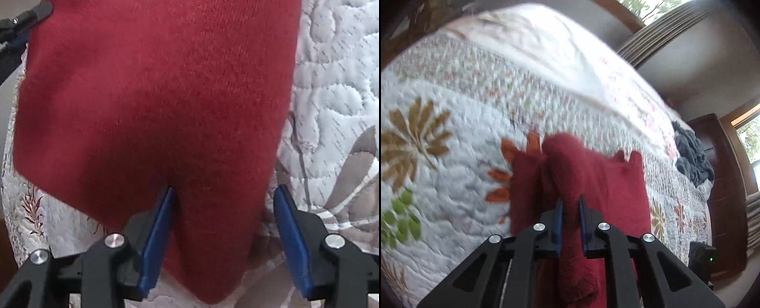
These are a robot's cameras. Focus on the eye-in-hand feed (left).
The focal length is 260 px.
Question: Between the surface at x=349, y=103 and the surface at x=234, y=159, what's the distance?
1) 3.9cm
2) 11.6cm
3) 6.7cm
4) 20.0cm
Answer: 3

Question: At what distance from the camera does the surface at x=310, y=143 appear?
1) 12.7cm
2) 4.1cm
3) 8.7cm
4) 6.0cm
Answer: 1

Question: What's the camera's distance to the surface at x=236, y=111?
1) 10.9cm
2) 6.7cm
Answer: 1

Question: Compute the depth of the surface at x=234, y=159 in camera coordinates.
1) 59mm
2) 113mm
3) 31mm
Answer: 2

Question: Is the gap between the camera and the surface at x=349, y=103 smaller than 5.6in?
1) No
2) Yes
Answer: 2

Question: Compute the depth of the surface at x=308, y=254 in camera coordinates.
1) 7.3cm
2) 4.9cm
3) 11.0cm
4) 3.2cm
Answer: 1

